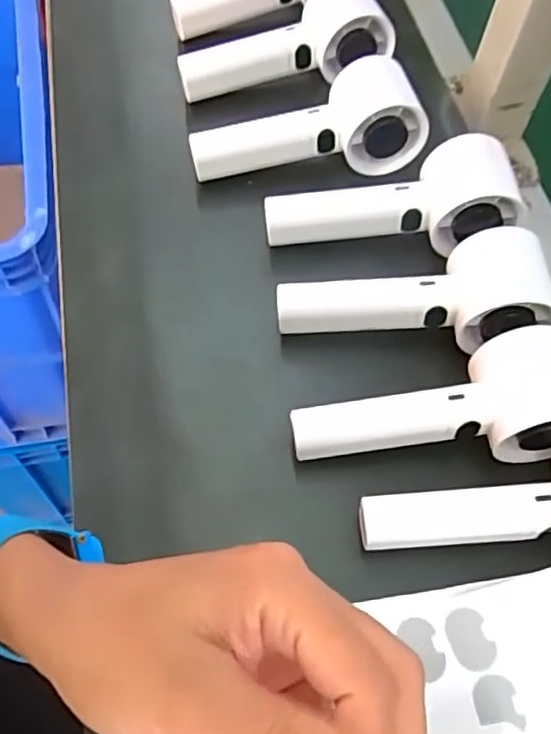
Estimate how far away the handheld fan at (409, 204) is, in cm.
40.6
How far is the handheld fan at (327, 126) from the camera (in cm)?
43.9
